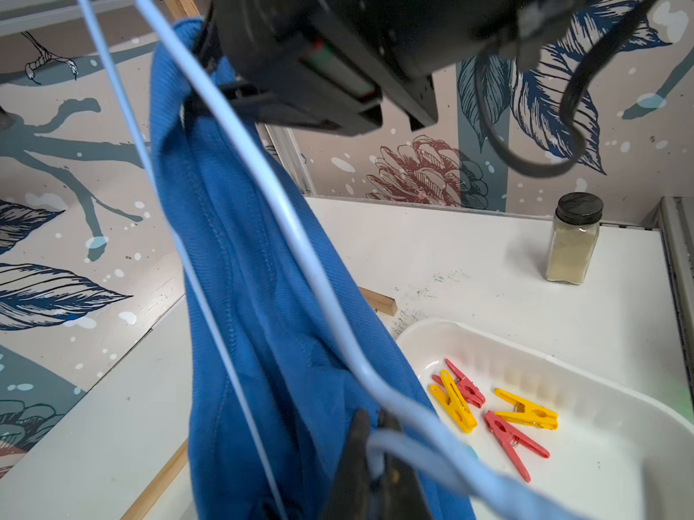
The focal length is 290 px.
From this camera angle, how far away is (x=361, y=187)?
0.721m

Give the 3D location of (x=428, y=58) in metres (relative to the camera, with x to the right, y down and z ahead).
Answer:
(0.024, -0.055, 0.083)

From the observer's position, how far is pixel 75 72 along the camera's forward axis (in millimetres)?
459

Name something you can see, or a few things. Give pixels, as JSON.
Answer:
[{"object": "pale blue hanger", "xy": [268, 180]}]

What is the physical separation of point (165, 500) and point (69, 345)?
1.059 ft

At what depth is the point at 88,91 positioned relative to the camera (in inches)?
18.72

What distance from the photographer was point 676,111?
0.342m

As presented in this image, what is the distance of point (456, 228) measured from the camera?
0.493m

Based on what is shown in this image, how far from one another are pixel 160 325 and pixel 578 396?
0.614 metres

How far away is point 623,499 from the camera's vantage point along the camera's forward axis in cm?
21.8

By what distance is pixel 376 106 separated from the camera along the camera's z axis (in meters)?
0.101

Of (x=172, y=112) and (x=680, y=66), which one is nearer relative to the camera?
(x=172, y=112)

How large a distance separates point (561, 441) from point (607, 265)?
235mm

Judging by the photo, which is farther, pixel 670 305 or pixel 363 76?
pixel 670 305

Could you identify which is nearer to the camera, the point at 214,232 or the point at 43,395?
the point at 214,232

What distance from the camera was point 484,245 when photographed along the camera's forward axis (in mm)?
447

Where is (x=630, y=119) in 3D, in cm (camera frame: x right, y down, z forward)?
(39.1, -18.1, 37.1)

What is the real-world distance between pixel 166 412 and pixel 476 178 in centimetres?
61.0
